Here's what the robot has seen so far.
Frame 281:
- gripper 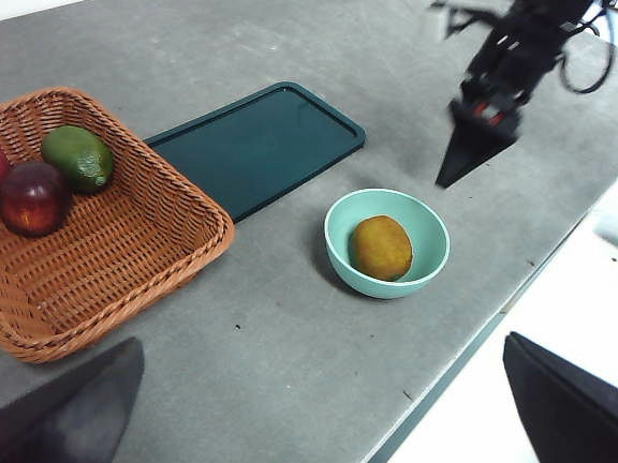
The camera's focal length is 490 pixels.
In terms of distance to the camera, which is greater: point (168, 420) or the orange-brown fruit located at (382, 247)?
the orange-brown fruit located at (382, 247)
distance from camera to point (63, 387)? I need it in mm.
97 millimeters
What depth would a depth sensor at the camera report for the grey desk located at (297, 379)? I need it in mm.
412 millimeters
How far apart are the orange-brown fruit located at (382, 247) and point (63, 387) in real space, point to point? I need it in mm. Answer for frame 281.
385 millimeters
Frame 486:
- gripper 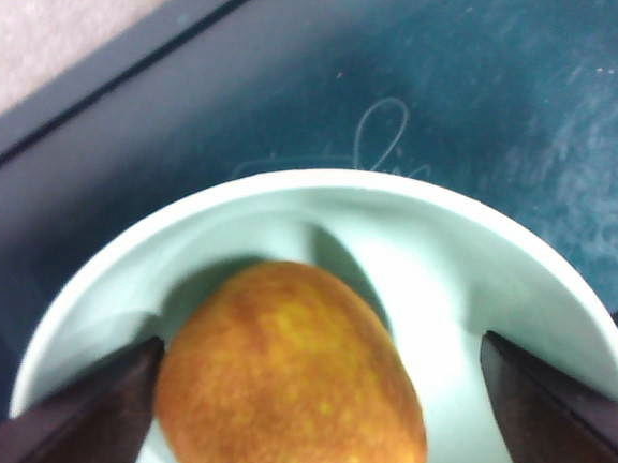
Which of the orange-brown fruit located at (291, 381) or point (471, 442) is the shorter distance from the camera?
the orange-brown fruit located at (291, 381)
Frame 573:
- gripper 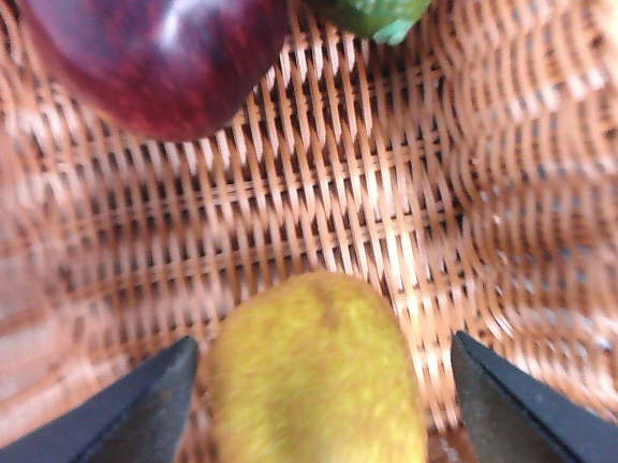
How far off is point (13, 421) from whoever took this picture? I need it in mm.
136 millimeters
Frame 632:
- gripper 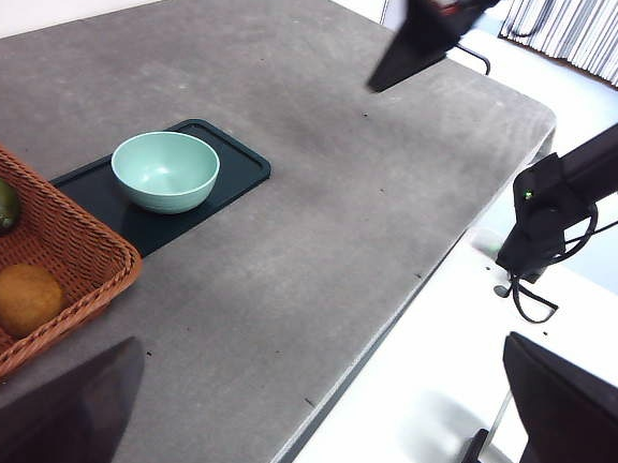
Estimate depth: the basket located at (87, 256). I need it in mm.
498 millimeters
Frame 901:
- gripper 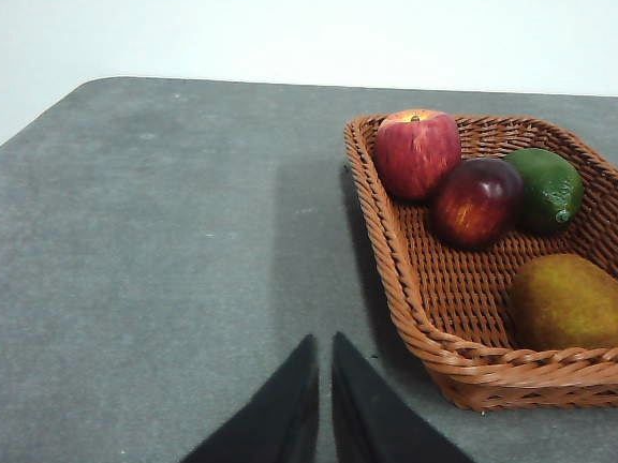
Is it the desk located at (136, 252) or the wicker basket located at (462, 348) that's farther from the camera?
the desk
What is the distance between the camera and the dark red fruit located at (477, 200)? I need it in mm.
320 millimeters
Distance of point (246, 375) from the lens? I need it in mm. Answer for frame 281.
410 millimeters
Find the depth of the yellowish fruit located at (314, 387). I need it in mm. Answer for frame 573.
113 millimeters
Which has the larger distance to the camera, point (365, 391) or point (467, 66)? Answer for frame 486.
point (467, 66)
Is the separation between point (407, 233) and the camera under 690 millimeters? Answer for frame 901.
yes
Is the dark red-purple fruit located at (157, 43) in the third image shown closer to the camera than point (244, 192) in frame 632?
yes
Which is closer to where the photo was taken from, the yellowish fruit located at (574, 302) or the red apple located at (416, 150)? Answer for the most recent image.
the yellowish fruit
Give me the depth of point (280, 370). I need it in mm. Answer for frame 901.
102 millimeters
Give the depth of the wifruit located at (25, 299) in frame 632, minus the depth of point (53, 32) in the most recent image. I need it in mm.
-218 millimeters
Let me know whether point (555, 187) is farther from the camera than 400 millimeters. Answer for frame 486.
no
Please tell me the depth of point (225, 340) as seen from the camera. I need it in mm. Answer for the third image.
124 millimeters
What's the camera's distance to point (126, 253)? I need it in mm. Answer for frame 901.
346 millimeters
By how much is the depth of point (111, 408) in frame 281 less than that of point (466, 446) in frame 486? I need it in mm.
24 millimeters
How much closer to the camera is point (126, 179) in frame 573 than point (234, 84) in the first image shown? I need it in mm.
531 millimeters
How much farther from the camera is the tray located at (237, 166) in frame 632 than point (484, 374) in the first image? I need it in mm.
254 millimeters
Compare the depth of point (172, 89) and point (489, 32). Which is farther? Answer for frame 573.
point (489, 32)
